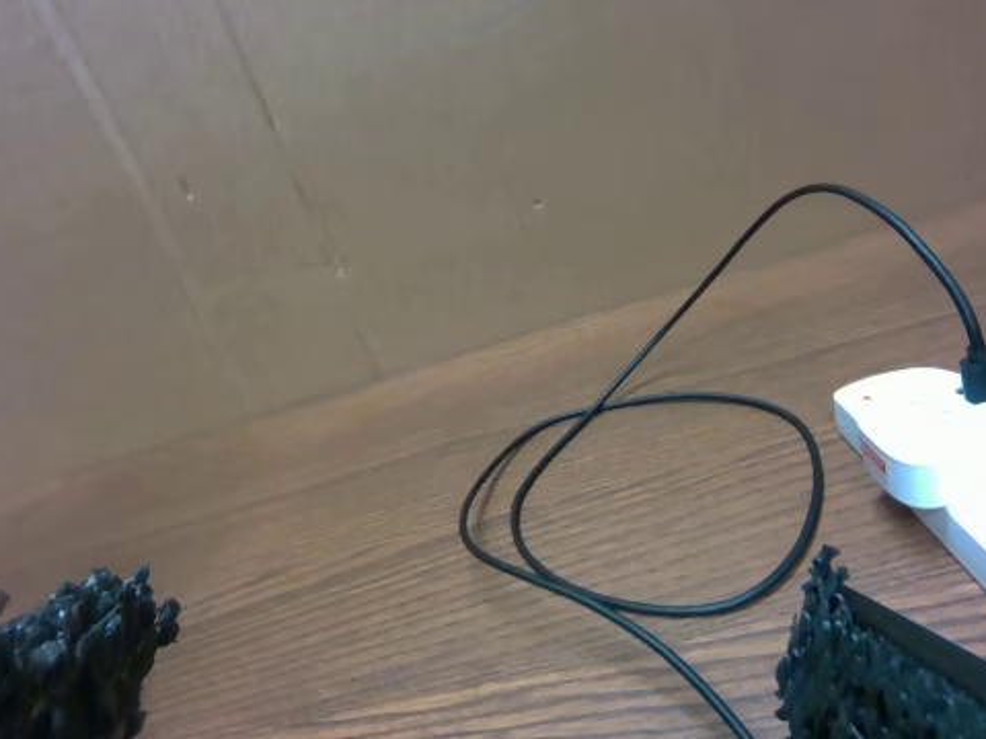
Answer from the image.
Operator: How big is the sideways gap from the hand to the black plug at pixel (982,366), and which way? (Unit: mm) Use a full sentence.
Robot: The left/right displacement of the black plug at pixel (982,366) relative to the tool tip is 204 millimetres to the right.
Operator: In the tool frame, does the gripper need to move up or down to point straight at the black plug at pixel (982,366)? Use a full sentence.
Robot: To aim directly at the black plug at pixel (982,366), the end effector must shift, in its own frame, down.
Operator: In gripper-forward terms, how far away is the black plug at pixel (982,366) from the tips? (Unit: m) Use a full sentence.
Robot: Along the tool axis, the black plug at pixel (982,366) sits beyond the tool tip by 0.173 metres.
